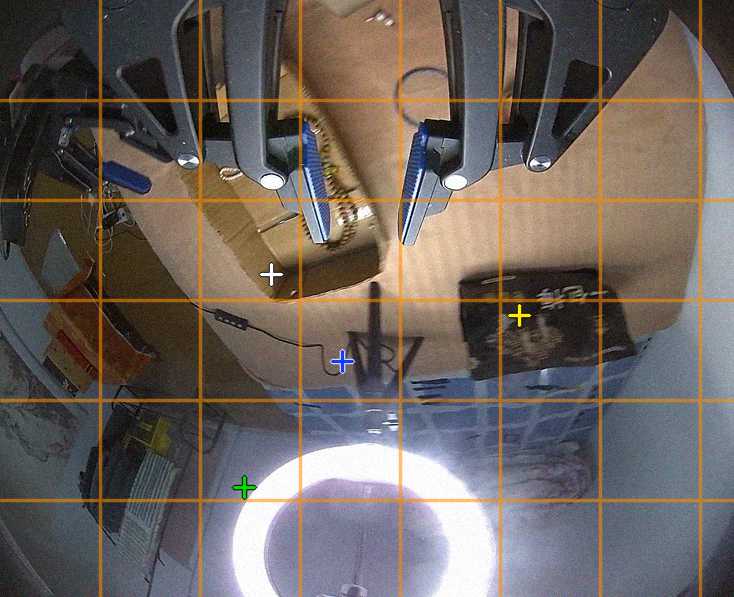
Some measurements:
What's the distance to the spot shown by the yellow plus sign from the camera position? 31.5 cm
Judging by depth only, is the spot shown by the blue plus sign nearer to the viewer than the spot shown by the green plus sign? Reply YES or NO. YES
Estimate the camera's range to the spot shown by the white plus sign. 37.4 cm
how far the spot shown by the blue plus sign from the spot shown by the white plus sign 24.5 cm
